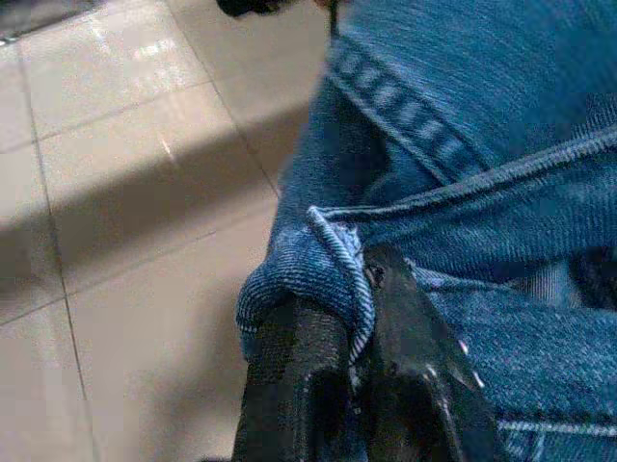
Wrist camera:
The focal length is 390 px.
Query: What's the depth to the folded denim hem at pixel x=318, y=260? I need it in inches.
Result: The z-distance from the camera to the folded denim hem at pixel x=318, y=260 is 2.9 inches.
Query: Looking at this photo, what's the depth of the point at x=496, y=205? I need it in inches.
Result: From the lens, the point at x=496, y=205 is about 3.9 inches away.
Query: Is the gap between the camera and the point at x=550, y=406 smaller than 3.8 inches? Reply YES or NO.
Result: YES
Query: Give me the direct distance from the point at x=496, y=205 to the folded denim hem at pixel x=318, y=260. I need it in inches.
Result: The 3D distance between the point at x=496, y=205 and the folded denim hem at pixel x=318, y=260 comes to 2.1 inches.
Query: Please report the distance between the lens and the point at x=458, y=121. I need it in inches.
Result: The distance from the camera to the point at x=458, y=121 comes out to 3.8 inches.
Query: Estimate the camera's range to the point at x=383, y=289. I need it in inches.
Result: Relative to the camera, the point at x=383, y=289 sits at a depth of 2.8 inches.
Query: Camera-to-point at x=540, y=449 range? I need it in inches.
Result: From where the picture was taken, the point at x=540, y=449 is about 3.0 inches away.
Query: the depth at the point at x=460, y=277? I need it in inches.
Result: The point at x=460, y=277 lies at roughly 4.0 inches from the camera.
